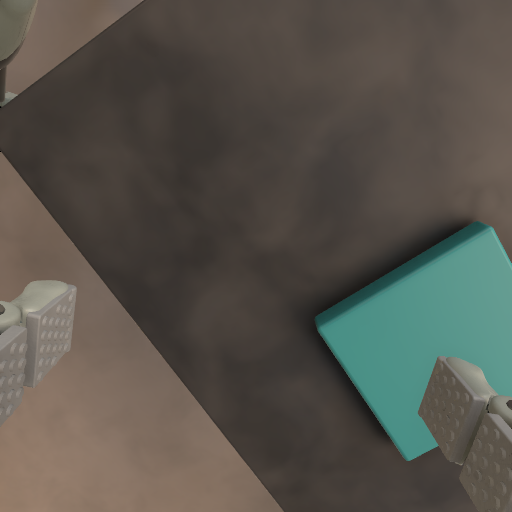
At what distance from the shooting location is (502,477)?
0.353 feet

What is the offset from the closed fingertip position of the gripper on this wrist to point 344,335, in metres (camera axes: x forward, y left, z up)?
(0.055, -0.040, -0.005)

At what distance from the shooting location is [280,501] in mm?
244

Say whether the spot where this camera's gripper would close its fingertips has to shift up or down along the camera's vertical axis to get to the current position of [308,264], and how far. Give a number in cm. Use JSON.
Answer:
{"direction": "up", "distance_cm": 2.7}

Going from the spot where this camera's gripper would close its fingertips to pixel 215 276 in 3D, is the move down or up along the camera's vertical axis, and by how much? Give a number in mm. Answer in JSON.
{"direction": "up", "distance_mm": 21}

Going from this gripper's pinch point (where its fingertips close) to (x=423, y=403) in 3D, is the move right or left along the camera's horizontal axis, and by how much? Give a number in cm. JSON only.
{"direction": "right", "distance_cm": 5.6}

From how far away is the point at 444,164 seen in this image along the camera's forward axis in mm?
195

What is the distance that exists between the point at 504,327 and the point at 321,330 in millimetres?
81

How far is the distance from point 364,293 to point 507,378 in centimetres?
7.8

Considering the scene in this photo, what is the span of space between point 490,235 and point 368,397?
90 mm

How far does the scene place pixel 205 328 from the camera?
215mm

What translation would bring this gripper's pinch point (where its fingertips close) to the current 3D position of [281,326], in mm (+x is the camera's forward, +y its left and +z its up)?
(69, -12, -3)

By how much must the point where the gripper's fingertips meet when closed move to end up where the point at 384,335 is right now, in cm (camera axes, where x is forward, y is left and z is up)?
(5.5, -5.8, -0.5)

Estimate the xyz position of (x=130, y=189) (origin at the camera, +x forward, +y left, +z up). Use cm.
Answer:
(19.7, 5.5, 2.9)

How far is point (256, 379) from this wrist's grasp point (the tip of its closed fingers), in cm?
8.2

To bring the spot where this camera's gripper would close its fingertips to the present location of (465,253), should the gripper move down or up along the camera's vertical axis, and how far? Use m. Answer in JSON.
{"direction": "up", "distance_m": 0.032}

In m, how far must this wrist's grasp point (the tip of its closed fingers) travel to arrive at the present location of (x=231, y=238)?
0.069

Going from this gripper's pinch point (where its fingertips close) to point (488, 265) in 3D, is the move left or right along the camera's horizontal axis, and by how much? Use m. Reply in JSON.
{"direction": "right", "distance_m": 0.099}

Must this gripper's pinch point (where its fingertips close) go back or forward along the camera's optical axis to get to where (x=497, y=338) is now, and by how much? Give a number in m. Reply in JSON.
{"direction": "forward", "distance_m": 0.056}

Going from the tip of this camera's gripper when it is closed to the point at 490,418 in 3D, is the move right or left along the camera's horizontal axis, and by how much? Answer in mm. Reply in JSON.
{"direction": "right", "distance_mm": 61}
